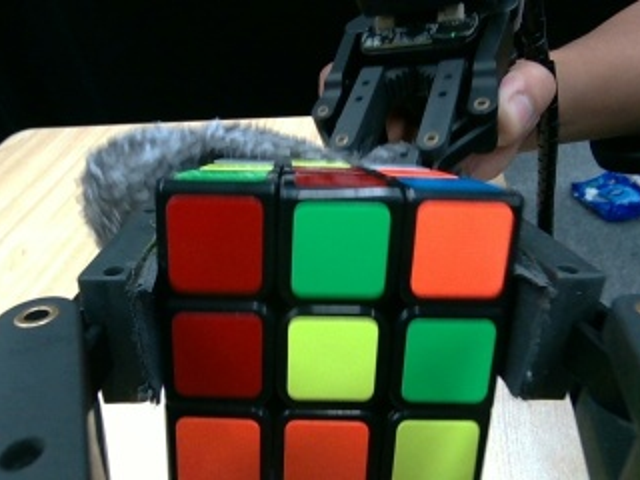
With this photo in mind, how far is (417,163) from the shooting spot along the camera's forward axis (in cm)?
15.3

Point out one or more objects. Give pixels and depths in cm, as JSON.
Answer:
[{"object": "blue packet", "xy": [619, 195], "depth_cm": 132.2}]

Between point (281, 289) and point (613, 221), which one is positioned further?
point (613, 221)

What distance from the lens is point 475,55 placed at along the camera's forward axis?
17.7 centimetres

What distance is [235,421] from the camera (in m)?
0.076

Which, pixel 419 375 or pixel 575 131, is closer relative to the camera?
pixel 419 375

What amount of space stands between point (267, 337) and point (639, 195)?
1557mm

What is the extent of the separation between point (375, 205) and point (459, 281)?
0.064 ft

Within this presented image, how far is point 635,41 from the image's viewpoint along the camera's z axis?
0.307m

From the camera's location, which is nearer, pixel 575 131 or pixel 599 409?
pixel 599 409

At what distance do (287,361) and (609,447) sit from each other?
0.050 metres

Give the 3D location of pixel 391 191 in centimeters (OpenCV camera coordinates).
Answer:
(1.1, -0.8, 6.9)

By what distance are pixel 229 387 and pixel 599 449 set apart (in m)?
0.059

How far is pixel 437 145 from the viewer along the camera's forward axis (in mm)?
151

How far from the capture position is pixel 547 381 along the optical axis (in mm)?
77

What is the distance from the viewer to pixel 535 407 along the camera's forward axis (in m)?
0.237

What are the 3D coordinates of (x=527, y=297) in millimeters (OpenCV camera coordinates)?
(35, 10, 77)

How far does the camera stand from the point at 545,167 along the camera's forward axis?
10.53 inches
